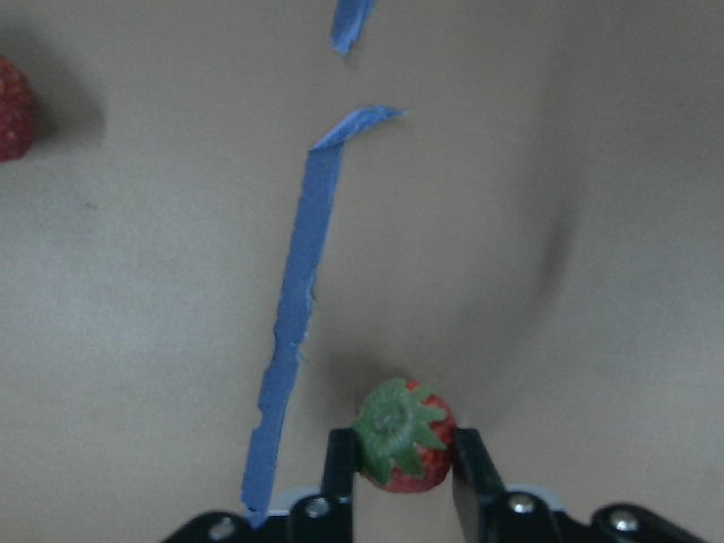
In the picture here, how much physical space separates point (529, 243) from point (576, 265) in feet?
0.056

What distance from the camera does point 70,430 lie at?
15.9 cm

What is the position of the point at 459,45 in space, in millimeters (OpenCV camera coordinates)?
(27, -63, 146)

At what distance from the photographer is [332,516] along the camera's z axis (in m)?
0.111

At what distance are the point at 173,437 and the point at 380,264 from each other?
0.274 feet

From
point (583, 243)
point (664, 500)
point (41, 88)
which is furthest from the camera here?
point (664, 500)

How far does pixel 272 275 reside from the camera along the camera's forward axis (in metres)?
0.154

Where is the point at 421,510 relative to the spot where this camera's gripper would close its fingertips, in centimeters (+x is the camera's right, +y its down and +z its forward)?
(0.7, 2.2, 1.6)

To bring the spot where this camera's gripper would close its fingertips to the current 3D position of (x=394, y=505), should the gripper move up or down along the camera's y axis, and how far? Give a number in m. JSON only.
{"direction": "down", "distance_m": 0.020}

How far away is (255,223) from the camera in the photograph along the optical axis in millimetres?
151

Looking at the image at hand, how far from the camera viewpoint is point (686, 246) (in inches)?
6.52

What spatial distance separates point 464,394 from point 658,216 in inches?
3.23

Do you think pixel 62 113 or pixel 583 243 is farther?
pixel 583 243

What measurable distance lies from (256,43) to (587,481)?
17.6 centimetres

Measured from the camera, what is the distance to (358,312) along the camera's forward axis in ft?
0.524

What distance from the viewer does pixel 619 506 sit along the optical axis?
0.107 m

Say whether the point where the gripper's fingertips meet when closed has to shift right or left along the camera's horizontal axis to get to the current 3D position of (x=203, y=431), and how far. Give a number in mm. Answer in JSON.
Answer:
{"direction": "left", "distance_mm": 62}

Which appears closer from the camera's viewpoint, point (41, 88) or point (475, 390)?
point (41, 88)

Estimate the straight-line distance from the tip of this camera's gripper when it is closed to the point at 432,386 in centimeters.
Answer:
2.5

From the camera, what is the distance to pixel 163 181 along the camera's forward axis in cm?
14.6

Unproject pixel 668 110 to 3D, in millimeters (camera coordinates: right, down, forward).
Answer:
(91, -49, 156)

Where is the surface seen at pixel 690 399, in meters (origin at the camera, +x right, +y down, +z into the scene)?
(0.112, 0.043, 0.179)

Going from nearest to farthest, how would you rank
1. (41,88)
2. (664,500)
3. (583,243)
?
(41,88) < (583,243) < (664,500)

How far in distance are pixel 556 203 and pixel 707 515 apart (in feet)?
0.435

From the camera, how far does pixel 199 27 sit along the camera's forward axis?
0.138m

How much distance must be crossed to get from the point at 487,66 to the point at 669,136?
0.060 metres
